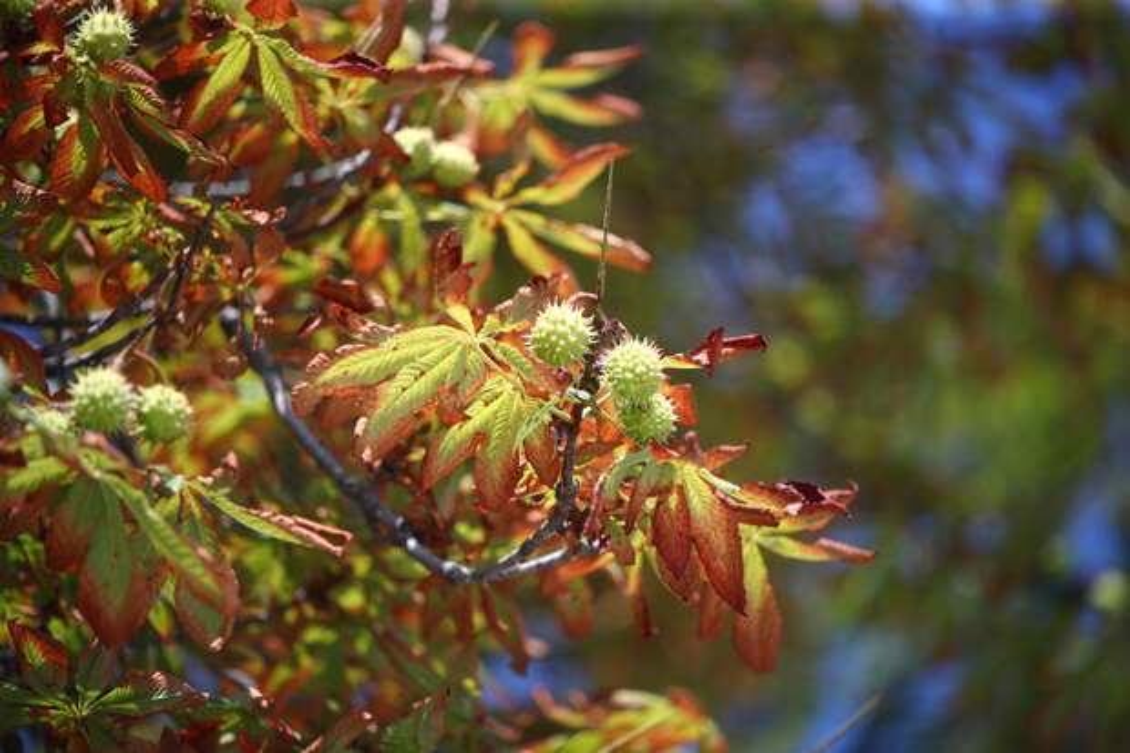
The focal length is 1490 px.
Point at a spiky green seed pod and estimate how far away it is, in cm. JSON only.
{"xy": [560, 334], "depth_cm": 103.5}
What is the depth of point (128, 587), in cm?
95.5
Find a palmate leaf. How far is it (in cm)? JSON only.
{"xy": [443, 387], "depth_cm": 103.3}
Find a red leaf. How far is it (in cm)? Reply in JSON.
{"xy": [713, 536], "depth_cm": 100.4}
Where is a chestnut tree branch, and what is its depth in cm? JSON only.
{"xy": [396, 520], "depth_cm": 118.3}
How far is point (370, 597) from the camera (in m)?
1.329
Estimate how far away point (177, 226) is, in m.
1.129
